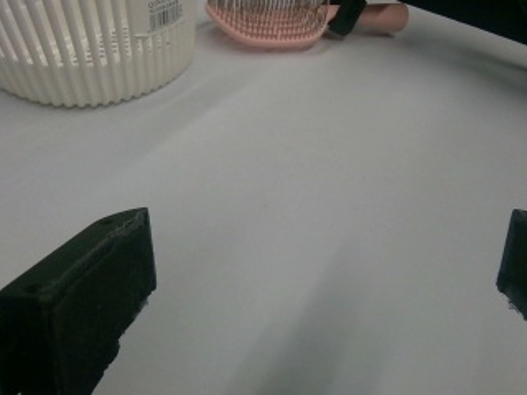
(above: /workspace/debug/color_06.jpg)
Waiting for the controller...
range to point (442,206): 227 mm
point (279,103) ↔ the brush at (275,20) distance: 124 mm
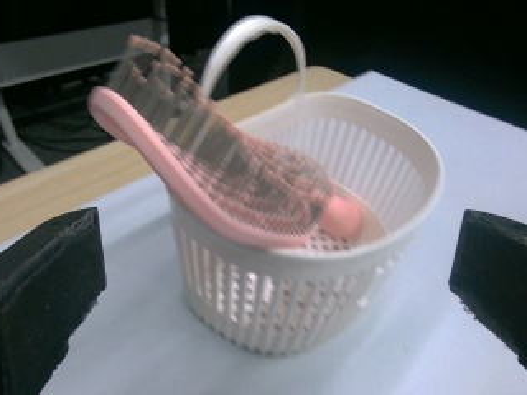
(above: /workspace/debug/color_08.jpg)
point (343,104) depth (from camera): 254 mm
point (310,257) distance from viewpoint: 141 mm
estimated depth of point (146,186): 312 mm
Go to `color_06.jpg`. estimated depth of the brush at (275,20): 355 mm
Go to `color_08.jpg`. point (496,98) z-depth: 1121 mm
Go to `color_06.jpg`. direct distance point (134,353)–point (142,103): 174 mm
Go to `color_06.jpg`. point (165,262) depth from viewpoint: 179 mm
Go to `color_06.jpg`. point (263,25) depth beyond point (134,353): 196 mm
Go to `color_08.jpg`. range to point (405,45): 1260 mm
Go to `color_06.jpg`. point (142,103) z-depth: 261 mm
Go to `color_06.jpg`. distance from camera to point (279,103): 283 mm
